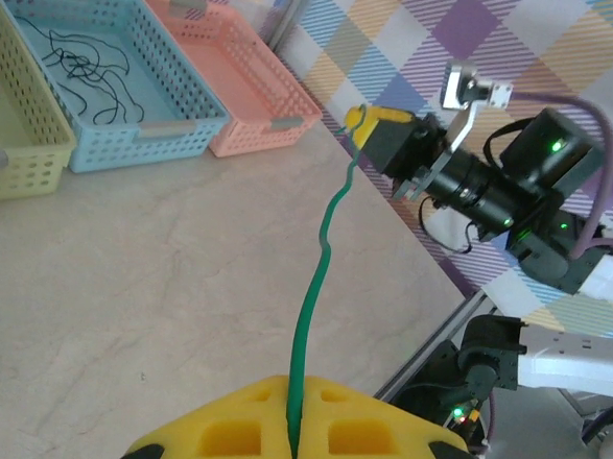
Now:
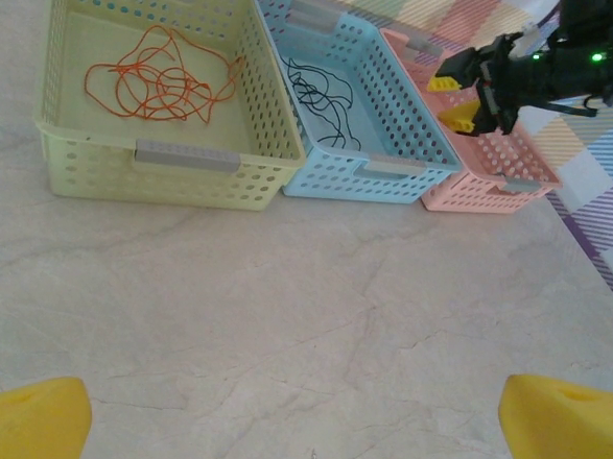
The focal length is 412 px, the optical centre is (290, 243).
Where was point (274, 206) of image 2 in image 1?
[65, 185]
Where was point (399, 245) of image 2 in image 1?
[194, 194]
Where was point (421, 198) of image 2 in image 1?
[209, 148]
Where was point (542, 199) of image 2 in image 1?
[317, 126]
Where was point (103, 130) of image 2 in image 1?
out of view
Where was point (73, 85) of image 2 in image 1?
out of view
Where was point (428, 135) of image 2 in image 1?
[200, 92]
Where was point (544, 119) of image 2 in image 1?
[314, 55]
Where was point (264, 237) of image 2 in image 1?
[62, 216]
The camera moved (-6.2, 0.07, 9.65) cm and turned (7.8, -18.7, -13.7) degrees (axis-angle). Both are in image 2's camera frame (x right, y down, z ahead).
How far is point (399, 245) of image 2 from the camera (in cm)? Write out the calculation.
In image 1: (194, 194)
Lens distortion: small
Without the rotation = (194, 194) rotated by (-7.8, 18.7, 13.7) degrees = (337, 246)
Parallax in x = 337 − 399 = -62 px
Pixels from centre = 337 − 290 = 47 px
Depth = (focal length × move right − pixels from centre × move ahead) ÷ parallax = (412 × (-6.2) − 47 × 9.65) ÷ (-62) = (-2554.4 − 453.55) ÷ (-62) = -3007.95 ÷ (-62) = 48.5 cm
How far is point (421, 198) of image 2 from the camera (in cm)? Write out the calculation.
In image 1: (209, 148)
Lens distortion: small
Without the rotation = (209, 148) rotated by (-7.8, 18.7, 13.7) degrees = (362, 206)
Parallax in x = 362 − 421 = -59 px
Pixels from centre = 362 − 290 = 72 px
Depth = (focal length × move right − pixels from centre × move ahead) ÷ parallax = (412 × (-6.2) − 72 × 9.65) ÷ (-59) = (-2554.4 − 694.8) ÷ (-59) = -3249.2 ÷ (-59) = 55.1 cm
